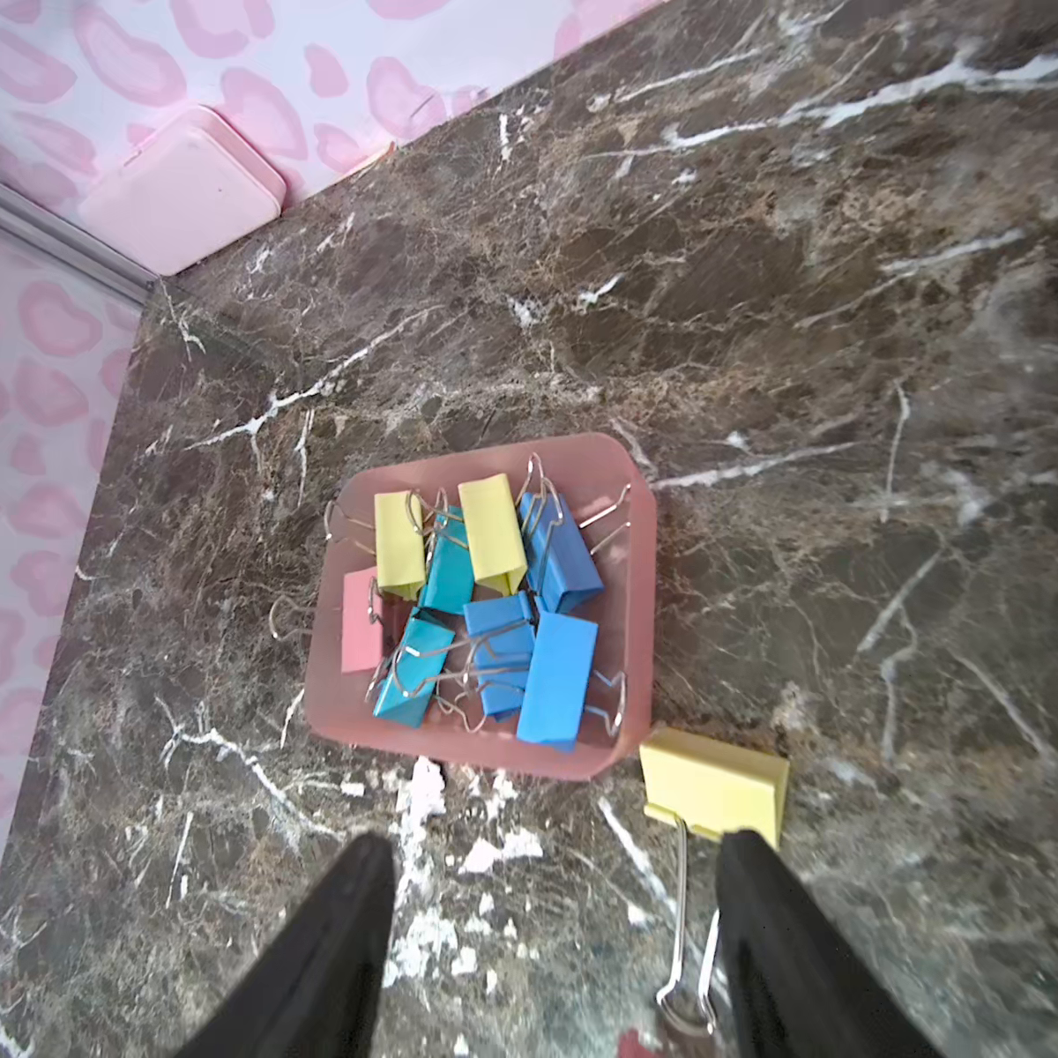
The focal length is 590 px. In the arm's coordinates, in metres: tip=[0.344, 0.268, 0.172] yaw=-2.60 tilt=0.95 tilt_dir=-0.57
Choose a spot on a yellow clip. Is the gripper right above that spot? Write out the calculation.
Yellow clip: at (715, 784)
Going straight down, the gripper lands at: (760, 812)
Gap right in the image ≈ -0.015 m
Gap up in the image ≈ 0.009 m
Image right, in the arm's axes = (cos(yaw), sin(yaw)) = (cos(-2.60), sin(-2.60)) = (-0.857, -0.516)
Image up, in the arm's axes = (-sin(yaw), cos(yaw)) = (0.516, -0.857)
Move = gap right × image right + gap up × image up = -0.015 × (-0.857, -0.516) + 0.009 × (0.516, -0.857) = (0.017, 0.000) m
New position = tip + move = (0.344, 0.268) + (0.017, 0.000) = (0.361, 0.268) m
Distance to move = √(0.017² + 0.000²) = 0.017 m
Lined up (within 0.02 m)? 0.017 < 0.02, so yes
